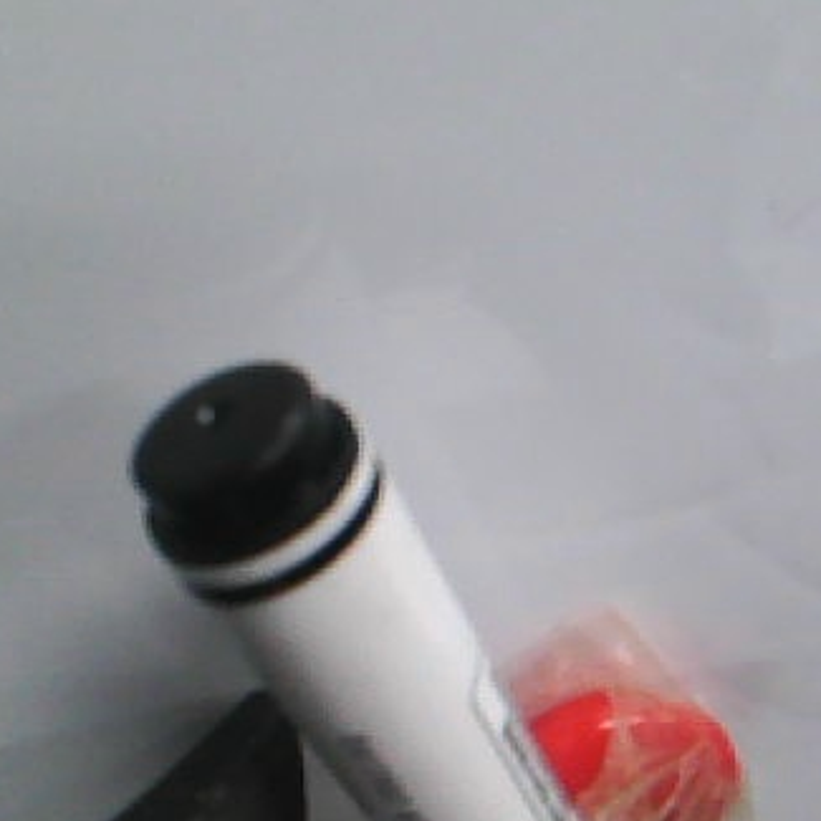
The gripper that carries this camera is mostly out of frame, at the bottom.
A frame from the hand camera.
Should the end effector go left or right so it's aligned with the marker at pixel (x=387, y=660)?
left

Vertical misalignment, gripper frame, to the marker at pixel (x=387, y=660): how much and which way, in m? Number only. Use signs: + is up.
0.024

